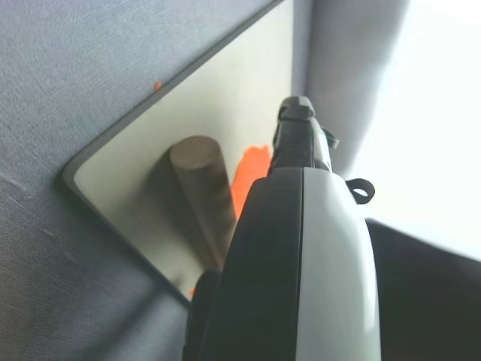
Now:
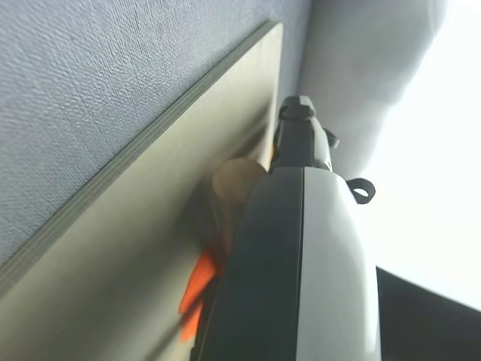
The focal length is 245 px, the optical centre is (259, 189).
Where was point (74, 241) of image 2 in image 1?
[197, 79]
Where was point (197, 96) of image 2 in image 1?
[246, 27]
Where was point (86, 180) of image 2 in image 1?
[199, 55]
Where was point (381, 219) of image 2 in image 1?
[388, 176]
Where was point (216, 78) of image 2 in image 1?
[256, 20]
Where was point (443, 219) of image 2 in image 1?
[444, 171]
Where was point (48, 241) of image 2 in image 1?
[188, 73]
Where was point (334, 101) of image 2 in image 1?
[339, 64]
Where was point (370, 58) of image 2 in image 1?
[365, 24]
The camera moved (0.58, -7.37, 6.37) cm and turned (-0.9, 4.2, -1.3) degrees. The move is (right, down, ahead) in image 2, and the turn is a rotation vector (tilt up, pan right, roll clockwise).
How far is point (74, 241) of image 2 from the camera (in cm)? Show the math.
Same point in image 1: (197, 79)
Lens distortion: too large to triangulate
Depth ≈ 6.0 cm
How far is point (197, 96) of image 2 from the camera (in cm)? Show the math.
Same point in image 1: (246, 27)
Lens distortion: small
Corrected for the turn = (246, 27) rotated by (0.9, -4.2, 1.3) degrees = (231, 20)
Parallax in y = 20 - 96 = -76 px
Pixels from centre = 20 - 189 = -169 px
Depth = (focal length * move down - pixels from centre * move ahead) / parallax = (245 * (-7.37) - (-169) * 6.37) / (-76) = (-1805.65 - (-1076.53)) / (-76) = -729.12 / (-76) = 9.6 cm
